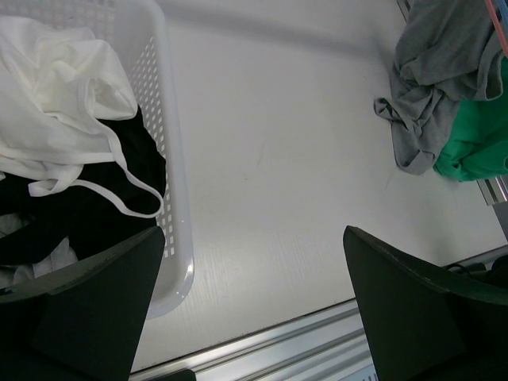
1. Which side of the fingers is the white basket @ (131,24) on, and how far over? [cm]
Should be 14.4 cm to the left.
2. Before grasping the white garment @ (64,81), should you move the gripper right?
Nope
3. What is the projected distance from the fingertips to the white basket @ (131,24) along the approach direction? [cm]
Looks like 30.0 cm.
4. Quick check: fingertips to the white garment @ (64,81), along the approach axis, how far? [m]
Still 0.141 m.
